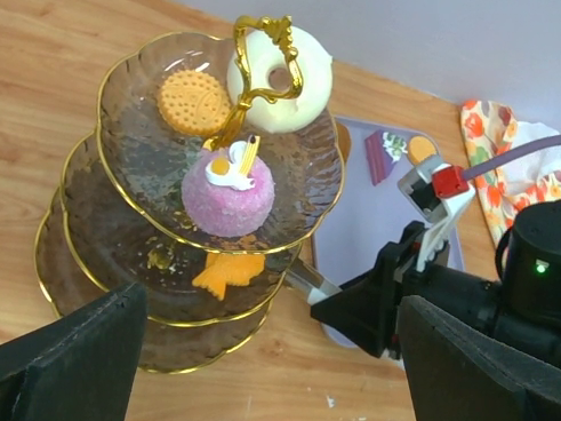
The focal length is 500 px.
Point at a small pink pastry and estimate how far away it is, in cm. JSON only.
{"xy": [226, 207], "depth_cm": 28.3}
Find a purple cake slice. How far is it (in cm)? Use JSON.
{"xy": [384, 142], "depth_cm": 64.9}
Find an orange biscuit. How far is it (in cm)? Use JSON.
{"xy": [192, 96], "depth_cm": 32.0}
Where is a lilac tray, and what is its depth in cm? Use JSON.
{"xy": [370, 215], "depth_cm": 63.7}
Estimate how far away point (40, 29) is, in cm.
55.5
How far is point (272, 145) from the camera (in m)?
0.32
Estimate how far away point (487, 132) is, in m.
0.77
